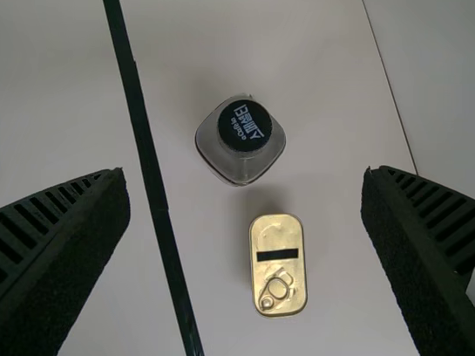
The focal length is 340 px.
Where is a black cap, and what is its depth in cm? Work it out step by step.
Pixel: (245, 126)
Edges: (218, 125), (271, 125)
Span in pixels = 271 - 218 = 53 px
True span ≈ 3.7 cm
Depth = focal length × true span / span in pixels = 340 × 3.7 / 53 = 23.7 cm
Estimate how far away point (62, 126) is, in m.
0.380
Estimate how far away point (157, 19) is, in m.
0.413
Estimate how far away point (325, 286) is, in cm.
39.5
